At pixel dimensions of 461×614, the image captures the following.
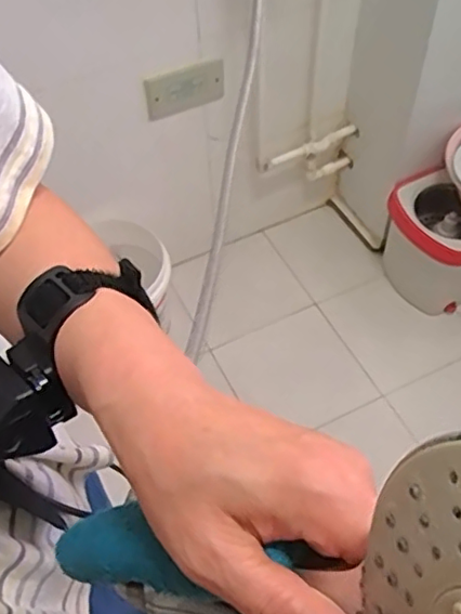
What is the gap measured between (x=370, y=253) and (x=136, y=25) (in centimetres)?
86.0

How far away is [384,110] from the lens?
5.193 feet

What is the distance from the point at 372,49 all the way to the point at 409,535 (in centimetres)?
155.1

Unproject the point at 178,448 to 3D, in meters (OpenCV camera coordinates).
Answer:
(-0.018, 0.047, 0.209)

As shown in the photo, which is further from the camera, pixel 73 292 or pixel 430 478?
pixel 73 292

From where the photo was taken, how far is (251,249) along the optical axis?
177.9 cm

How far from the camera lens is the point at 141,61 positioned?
1282 mm

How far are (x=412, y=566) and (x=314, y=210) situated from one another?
170.0 cm

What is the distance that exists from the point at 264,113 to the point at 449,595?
4.789 ft

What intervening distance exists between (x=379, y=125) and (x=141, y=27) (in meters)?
0.664

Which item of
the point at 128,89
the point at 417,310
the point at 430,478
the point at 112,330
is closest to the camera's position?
the point at 430,478

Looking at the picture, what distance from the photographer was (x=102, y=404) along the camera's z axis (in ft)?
0.787

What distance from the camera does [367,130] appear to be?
1.645 meters

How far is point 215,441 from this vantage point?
0.206 metres

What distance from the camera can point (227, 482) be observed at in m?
0.196

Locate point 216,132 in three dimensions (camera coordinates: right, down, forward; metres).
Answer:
(-0.032, -0.412, 1.524)

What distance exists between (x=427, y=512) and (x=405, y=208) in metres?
1.421

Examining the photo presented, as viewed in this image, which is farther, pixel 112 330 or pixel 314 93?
pixel 314 93

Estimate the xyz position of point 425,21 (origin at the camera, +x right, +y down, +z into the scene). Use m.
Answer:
(0.414, -0.604, 1.378)

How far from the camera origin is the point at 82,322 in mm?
275

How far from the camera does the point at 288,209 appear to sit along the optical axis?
1814 millimetres

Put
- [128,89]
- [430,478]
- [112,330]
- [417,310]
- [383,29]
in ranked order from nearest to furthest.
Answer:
[430,478]
[112,330]
[128,89]
[383,29]
[417,310]

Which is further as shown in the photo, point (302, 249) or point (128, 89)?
point (302, 249)
